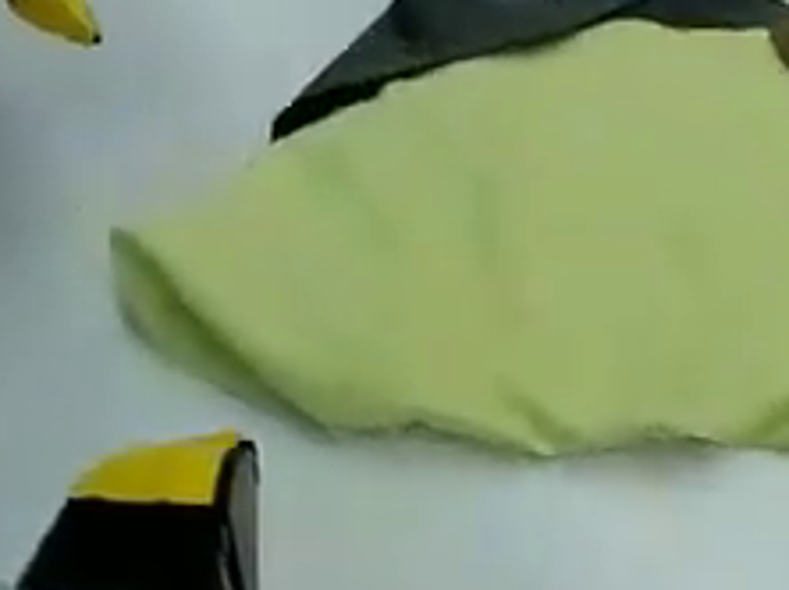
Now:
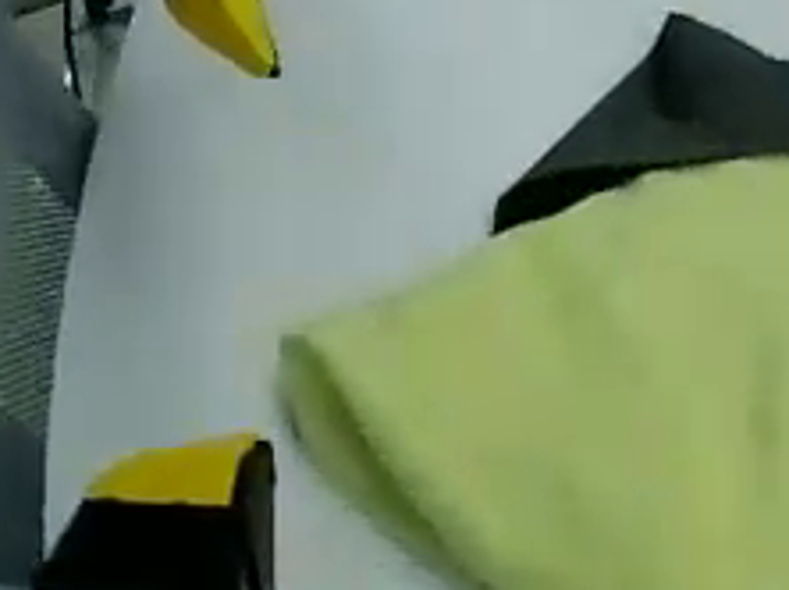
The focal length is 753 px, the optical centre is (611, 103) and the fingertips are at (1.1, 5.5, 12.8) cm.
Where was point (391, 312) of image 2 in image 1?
[198, 207]
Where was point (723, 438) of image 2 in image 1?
[479, 270]
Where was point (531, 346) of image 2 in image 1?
[304, 211]
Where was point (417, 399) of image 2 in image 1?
[225, 271]
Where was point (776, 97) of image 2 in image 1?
[500, 13]
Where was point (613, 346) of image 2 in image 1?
[378, 213]
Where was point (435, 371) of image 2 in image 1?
[230, 237]
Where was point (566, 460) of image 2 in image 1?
[348, 301]
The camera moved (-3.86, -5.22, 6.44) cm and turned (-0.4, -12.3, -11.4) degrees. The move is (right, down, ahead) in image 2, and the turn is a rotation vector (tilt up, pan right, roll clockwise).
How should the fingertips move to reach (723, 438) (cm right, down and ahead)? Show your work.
Same point in image 1: (479, 270)
Lens distortion: too large to triangulate
Depth by eye ≈ 19.6 cm
Right of the camera ≈ 3.1 cm
Down from the camera ≈ 9.5 cm
From the fingertips = (right, down, depth) − fingertips = (3.1, 9.5, 19.6) − (1.1, 5.5, 12.8) = (2.0, 4.0, 6.8) cm
Between the fingers? no
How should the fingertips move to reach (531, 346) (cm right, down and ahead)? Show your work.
Same point in image 1: (304, 211)
Lens distortion: significant, but it mostly cancels in the depth
Corrected for the turn = (304, 211) rotated by (0.4, 12.3, 11.4) degrees = (466, 156)
Shift in y = 156 − 346 = -190 px
Pixels from centre = 156 − 103 = 53 px
Depth = (focal length × move down − pixels from centre × move ahead) / shift = (753 × (-5.22) − 53 × 6.44) / (-190) = (-3930.66 − 341.32) / (-190) = -4271.98 / (-190) = 22.5 cm
Right of the camera ≈ -2.5 cm
Down from the camera ≈ 7.6 cm
From the fingertips = (right, down, depth) − fingertips = (-2.5, 7.6, 22.5) − (1.1, 5.5, 12.8) = (-3.6, 2.1, 9.7) cm
Between the fingers? no
